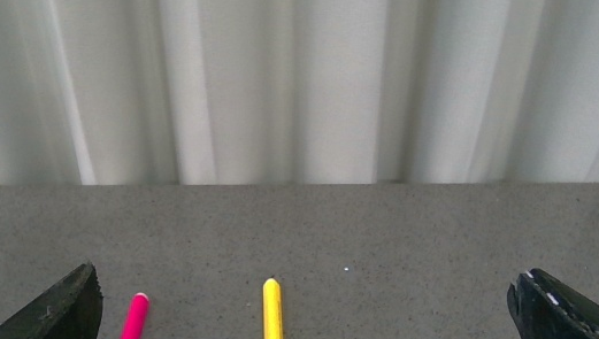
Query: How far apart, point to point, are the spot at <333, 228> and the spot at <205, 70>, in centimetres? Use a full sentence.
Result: The distance from the spot at <333, 228> to the spot at <205, 70> is 24 centimetres.
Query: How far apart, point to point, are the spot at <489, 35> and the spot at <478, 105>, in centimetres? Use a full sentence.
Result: The distance from the spot at <489, 35> to the spot at <478, 105> is 8 centimetres.
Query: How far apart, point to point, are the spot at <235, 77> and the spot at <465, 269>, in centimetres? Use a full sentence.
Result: The distance from the spot at <235, 77> to the spot at <465, 269> is 34 centimetres.
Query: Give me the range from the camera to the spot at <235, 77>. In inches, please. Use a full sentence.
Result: From where the picture was taken, the spot at <235, 77> is about 23 inches away.
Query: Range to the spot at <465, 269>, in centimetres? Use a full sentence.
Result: The estimated depth of the spot at <465, 269> from the camera is 50 centimetres.
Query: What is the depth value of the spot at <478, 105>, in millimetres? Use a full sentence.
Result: Looking through the camera, the spot at <478, 105> is about 596 millimetres away.
